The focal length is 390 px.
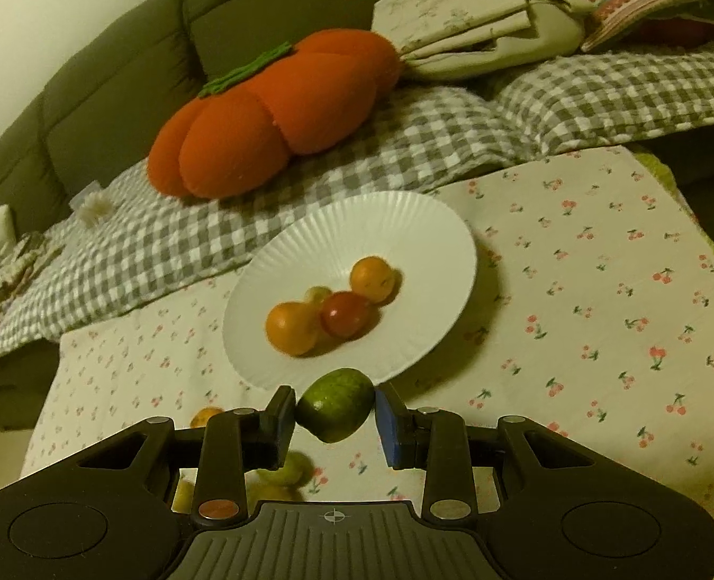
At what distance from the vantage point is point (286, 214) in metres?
0.421

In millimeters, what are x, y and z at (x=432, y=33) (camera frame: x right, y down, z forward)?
(110, -360, 464)

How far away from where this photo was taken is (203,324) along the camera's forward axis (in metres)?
0.397

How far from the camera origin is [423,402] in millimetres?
251

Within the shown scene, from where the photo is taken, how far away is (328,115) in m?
0.379

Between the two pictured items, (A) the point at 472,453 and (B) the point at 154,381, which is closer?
(A) the point at 472,453

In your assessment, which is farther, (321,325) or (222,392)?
(222,392)

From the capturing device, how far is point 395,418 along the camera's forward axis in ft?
0.337

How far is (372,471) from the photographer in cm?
23.1

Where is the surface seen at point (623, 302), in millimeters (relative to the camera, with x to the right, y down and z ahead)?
(190, 8, 235)

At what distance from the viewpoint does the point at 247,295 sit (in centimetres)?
34.8

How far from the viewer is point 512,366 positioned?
0.243 meters

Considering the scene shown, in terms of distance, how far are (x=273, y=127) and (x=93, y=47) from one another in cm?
92.4

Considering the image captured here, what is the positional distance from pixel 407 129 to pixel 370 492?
368mm

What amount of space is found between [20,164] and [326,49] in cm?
116.3

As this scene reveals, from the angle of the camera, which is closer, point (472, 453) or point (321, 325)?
point (472, 453)

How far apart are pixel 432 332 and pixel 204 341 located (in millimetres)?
242

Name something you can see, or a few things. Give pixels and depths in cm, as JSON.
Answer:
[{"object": "green fruit", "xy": [335, 403], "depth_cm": 12.7}, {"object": "red fruit", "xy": [346, 314], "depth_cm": 29.3}]
